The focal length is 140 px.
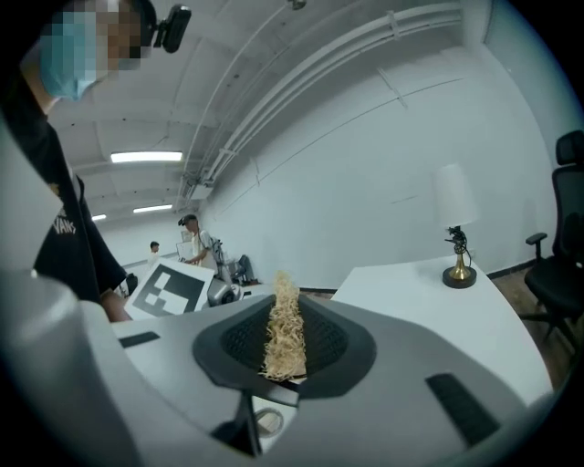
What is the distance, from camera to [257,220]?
278.3 cm

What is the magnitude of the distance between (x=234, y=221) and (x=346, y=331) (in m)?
3.633

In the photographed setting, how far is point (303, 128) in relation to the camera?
5.816 feet

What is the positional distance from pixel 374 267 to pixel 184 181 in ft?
14.127

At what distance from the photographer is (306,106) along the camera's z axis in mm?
1660

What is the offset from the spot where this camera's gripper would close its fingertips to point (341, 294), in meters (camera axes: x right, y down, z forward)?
(0.227, 0.225, 0.437)

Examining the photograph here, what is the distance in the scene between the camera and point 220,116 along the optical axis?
2.147 meters

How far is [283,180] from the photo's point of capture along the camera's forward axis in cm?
219.8

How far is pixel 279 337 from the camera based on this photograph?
0.301ft

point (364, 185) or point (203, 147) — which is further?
point (203, 147)

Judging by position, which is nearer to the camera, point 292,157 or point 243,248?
point 292,157

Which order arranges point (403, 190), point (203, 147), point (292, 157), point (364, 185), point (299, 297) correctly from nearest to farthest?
point (299, 297)
point (403, 190)
point (364, 185)
point (292, 157)
point (203, 147)

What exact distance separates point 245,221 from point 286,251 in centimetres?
128.1

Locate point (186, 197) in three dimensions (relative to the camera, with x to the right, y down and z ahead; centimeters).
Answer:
(-332.6, -103.7, 373.4)

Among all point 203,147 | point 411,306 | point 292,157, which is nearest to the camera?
point 411,306

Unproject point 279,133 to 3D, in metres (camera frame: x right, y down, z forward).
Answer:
(-0.187, -1.638, 2.060)

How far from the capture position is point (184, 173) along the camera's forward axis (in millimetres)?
2664

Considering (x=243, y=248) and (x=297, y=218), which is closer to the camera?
(x=297, y=218)

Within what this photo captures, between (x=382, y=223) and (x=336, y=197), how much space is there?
646 mm

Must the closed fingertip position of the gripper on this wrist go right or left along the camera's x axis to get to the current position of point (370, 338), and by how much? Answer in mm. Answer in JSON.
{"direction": "right", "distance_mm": 43}

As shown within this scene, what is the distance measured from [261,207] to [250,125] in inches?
57.67

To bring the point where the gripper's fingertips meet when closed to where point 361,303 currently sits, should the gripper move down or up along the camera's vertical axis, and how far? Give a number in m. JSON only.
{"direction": "down", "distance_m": 0.216}

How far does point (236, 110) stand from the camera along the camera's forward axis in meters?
1.865

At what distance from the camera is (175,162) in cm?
258.1

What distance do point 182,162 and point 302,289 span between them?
3993 millimetres

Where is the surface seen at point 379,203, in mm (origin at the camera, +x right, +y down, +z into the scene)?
(990, -292, 1376)

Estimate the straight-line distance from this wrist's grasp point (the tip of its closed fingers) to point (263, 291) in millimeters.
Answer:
88
